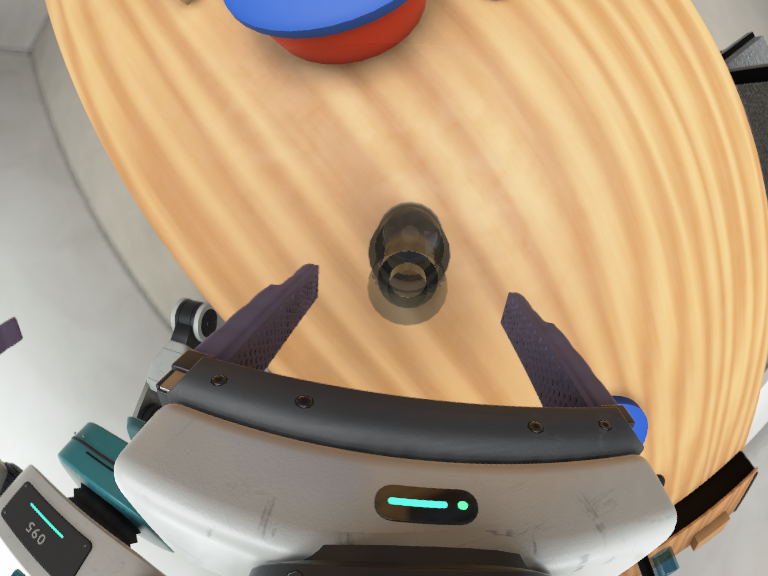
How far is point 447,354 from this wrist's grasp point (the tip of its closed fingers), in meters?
0.19

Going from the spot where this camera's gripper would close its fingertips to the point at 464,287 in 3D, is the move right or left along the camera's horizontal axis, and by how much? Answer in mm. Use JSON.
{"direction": "right", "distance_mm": 70}

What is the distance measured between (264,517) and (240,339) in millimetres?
81

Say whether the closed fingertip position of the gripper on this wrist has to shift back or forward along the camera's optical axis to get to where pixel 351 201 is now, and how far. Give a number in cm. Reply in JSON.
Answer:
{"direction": "forward", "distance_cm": 10.9}

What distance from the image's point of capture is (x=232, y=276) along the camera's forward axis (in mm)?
360

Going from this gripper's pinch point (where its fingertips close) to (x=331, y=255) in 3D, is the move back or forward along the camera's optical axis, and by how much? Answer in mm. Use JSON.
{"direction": "forward", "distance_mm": 132}

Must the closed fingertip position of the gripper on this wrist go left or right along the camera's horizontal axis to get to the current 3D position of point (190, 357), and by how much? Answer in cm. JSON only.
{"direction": "left", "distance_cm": 8.5}

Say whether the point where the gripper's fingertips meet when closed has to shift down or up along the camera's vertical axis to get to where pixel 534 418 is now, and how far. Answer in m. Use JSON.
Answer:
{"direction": "down", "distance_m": 0.030}

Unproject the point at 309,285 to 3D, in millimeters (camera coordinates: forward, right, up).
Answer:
(189, -46, 2)

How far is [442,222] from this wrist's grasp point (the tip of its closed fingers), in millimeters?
137

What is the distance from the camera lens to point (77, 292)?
91.5cm

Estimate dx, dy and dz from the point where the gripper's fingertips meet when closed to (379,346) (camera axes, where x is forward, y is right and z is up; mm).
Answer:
(167, -25, -67)

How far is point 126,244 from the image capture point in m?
1.19

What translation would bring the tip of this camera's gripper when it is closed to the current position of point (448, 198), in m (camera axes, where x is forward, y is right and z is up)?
(0.099, 0.047, 0.096)

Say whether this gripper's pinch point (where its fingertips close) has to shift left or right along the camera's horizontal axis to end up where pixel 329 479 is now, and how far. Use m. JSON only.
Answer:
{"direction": "left", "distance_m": 0.029}

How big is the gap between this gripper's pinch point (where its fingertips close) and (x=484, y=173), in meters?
0.17

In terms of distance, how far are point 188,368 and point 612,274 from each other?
41.7 cm

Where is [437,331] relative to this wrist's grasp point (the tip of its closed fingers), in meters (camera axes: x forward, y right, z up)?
(0.153, 0.044, -0.047)

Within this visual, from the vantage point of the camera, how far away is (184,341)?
732mm

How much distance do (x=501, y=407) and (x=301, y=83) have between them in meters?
0.34
